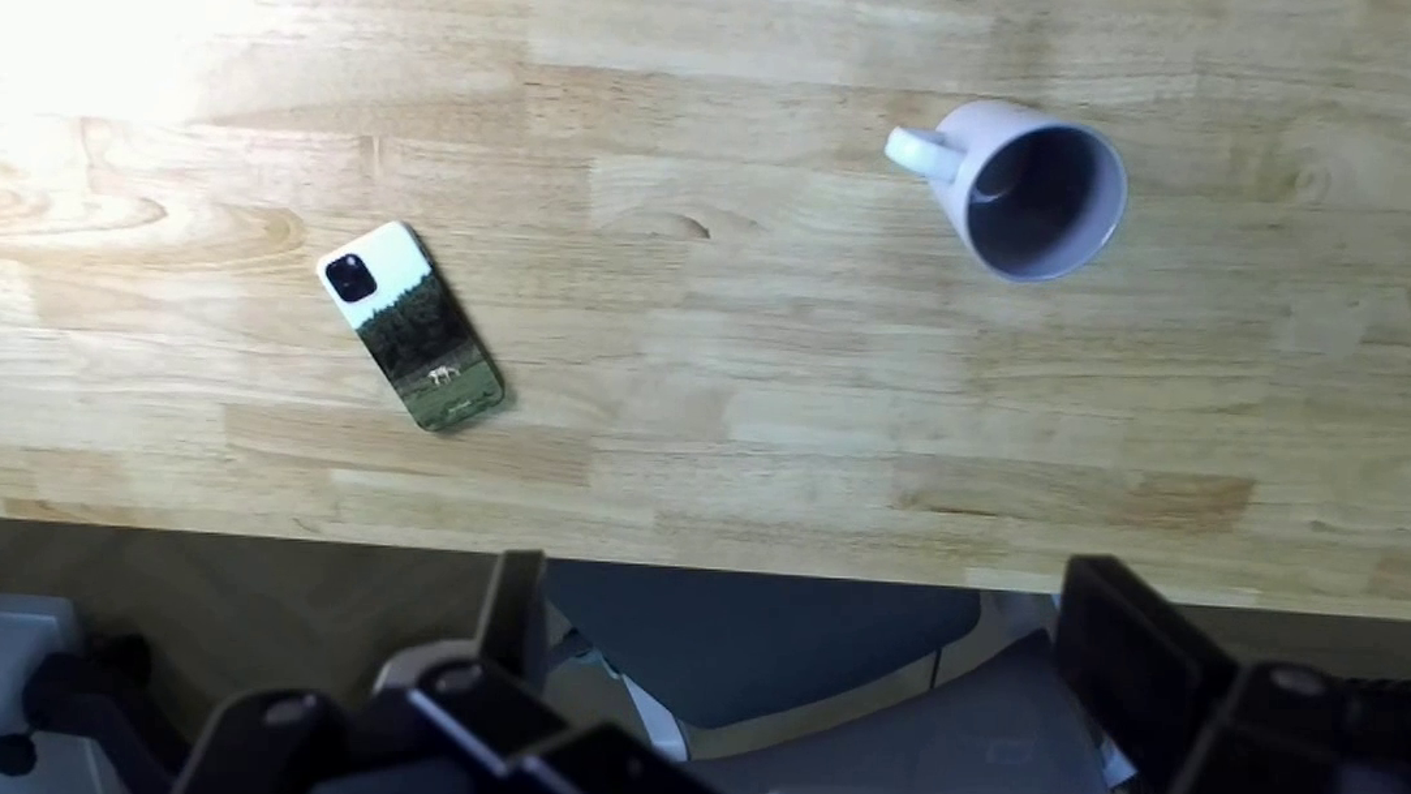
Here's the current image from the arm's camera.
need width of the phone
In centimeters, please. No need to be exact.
7 centimeters
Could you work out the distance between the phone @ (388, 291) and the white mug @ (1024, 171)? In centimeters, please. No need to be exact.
43 centimeters
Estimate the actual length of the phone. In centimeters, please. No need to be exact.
15 centimeters
